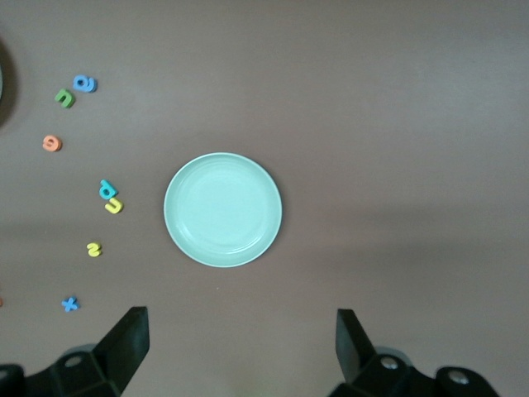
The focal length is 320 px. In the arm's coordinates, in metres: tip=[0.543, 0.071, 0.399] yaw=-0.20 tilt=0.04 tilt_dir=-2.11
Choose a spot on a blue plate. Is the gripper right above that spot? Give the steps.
Blue plate: pixel (223, 210)
Spot straight below the gripper: (261, 199)
Offset right in the image ≈ -0.065 m
Offset up in the image ≈ -0.019 m
Image right, in the arm's axes = (cos(yaw), sin(yaw)) = (cos(-0.20), sin(-0.20)) = (0.980, -0.199)
Image up, in the arm's axes = (-sin(yaw), cos(yaw)) = (0.199, 0.980)
Move = offset right × image right + offset up × image up = -0.065 × (0.980, -0.199) + (-0.019) × (0.199, 0.980) = (-0.067, -0.006) m
New position = tip + move = (0.543, 0.071) + (-0.067, -0.006) = (0.476, 0.065) m
Distance to move = √((-0.067)² + (-0.006)²) = 0.067 m
Lined up (within 0.02 m)? 0.067 ≥ 0.02, so no
